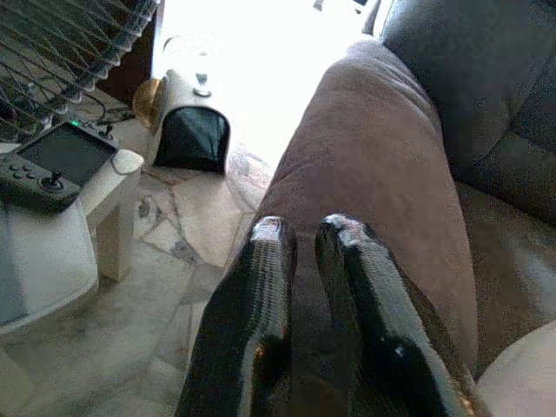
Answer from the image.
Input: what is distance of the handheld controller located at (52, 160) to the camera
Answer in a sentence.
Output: The handheld controller located at (52, 160) sits about 41.5 cm away.
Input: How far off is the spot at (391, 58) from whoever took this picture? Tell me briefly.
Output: About 61.6 cm.
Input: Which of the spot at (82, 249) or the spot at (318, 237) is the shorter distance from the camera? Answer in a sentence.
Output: It's the spot at (318, 237).
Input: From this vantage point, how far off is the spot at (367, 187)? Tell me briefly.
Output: Approximately 32.1 cm.
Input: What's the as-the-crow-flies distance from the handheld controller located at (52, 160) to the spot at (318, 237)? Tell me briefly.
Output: Looks like 42.9 cm.
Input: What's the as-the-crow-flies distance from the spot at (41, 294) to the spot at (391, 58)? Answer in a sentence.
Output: I get 62.1 cm.
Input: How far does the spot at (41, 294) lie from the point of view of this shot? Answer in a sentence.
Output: It's roughly 34.2 cm from the lens.
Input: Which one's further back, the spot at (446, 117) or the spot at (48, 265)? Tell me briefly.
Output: Probably the spot at (446, 117).
